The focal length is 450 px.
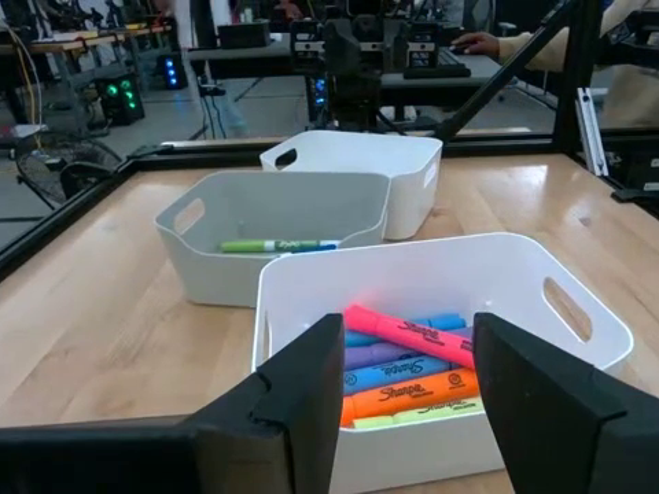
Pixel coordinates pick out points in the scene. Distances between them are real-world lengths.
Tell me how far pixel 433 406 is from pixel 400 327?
0.06m

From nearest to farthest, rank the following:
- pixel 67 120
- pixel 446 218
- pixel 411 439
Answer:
pixel 411 439 → pixel 446 218 → pixel 67 120

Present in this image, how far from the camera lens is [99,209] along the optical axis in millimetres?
620

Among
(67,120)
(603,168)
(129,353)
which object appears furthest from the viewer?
(67,120)

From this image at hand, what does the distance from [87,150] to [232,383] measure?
2767mm

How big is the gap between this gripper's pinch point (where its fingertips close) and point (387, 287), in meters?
0.22

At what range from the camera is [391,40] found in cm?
51.4

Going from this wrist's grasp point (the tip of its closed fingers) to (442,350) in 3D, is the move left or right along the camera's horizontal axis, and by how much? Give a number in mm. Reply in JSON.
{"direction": "right", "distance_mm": 56}

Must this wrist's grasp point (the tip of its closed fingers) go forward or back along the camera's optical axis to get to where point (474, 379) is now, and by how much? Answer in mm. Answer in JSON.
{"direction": "forward", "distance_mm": 166}

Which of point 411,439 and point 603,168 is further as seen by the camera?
point 603,168

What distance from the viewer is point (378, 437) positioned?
0.703 feet

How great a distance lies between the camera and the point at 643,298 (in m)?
0.37

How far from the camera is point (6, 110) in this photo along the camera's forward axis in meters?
3.75

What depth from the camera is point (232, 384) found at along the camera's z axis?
0.32 m

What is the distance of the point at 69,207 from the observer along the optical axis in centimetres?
59.7

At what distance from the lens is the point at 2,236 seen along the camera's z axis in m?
2.45

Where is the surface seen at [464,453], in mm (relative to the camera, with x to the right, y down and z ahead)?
(72, 110, 229)

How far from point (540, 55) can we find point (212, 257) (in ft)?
2.06

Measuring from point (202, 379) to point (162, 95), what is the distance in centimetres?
516.2

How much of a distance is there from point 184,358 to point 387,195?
22.3 cm

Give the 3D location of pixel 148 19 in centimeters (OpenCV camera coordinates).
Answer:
(-169.3, -214.4, 432.2)

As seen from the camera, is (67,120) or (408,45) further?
(67,120)

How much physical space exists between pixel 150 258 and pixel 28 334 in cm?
13.3

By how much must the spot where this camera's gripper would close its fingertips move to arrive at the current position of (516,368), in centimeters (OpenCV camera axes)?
(1.6, 0.2, -3.0)

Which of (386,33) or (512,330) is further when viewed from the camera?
(386,33)

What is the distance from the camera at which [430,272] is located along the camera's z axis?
32.5cm

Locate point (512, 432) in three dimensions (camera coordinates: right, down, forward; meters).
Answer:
(0.035, 0.035, 0.081)
